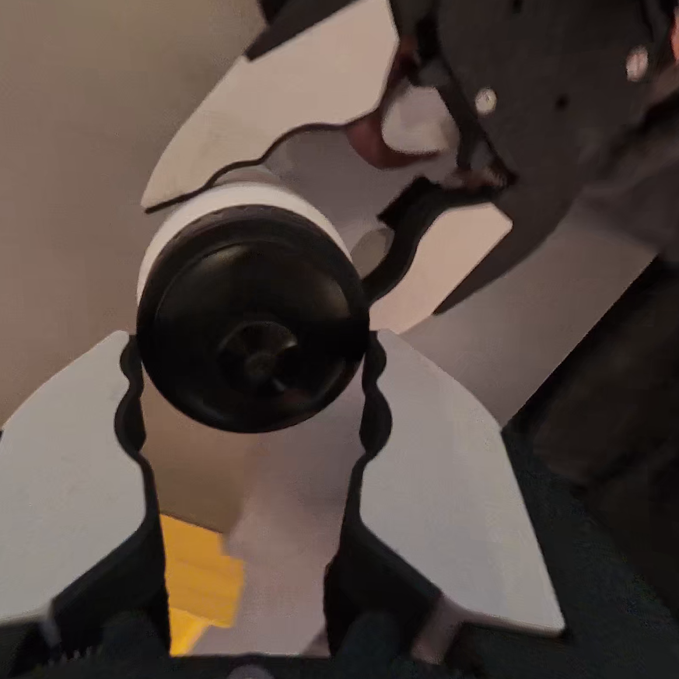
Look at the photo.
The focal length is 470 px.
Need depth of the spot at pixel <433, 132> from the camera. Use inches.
7.1 inches
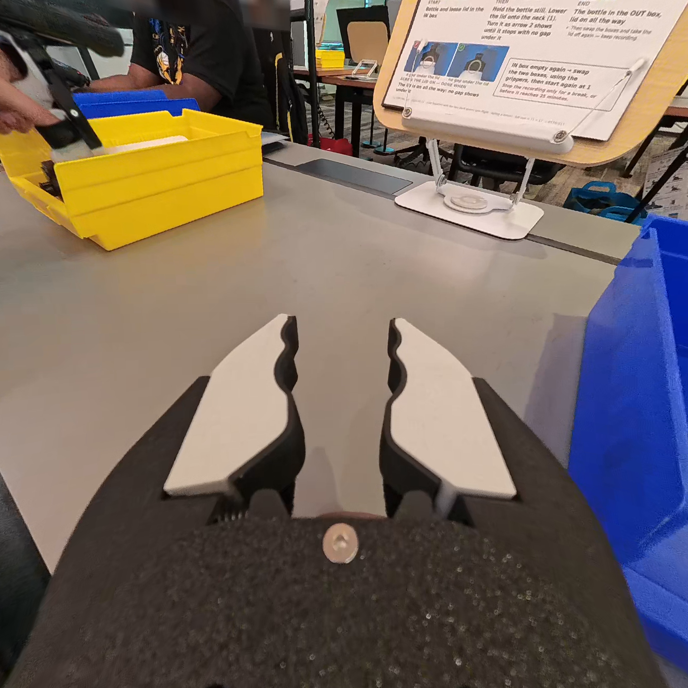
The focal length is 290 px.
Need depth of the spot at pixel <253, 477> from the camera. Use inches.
2.5 inches
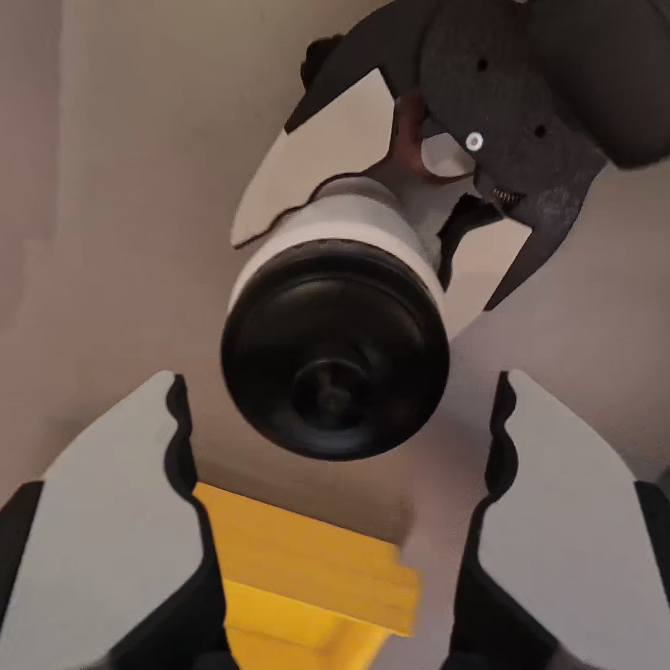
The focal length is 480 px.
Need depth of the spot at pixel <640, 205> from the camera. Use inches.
12.0 inches
